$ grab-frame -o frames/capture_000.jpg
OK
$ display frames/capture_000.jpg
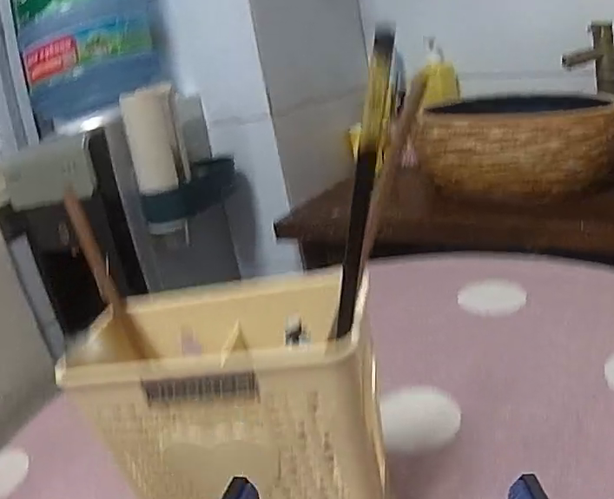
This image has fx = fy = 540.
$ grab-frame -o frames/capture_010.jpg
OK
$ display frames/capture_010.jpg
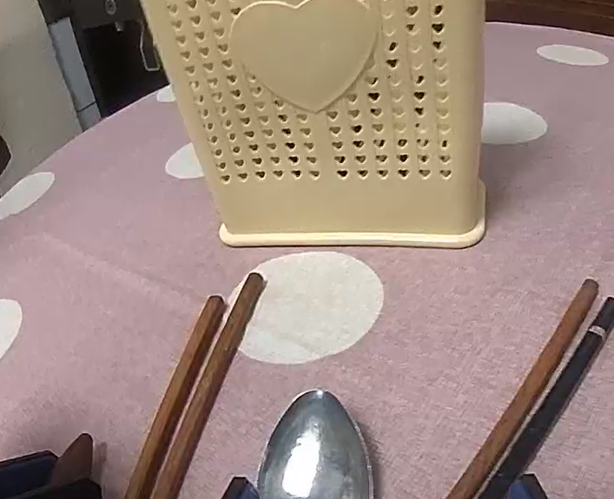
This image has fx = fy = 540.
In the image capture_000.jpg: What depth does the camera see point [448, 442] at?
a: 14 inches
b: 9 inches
a
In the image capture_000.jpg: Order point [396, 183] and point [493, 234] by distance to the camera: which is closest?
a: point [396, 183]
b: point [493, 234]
b
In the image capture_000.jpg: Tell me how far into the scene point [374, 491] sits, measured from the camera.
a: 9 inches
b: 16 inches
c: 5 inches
a
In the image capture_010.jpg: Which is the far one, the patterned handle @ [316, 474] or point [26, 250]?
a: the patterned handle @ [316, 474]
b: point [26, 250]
b
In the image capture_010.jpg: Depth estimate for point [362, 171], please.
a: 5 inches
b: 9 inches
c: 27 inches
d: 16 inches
b
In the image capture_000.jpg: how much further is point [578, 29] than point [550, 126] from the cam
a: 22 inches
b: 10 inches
b
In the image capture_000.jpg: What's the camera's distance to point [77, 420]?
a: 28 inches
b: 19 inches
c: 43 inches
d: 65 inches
b
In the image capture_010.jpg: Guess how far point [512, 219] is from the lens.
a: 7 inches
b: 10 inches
b
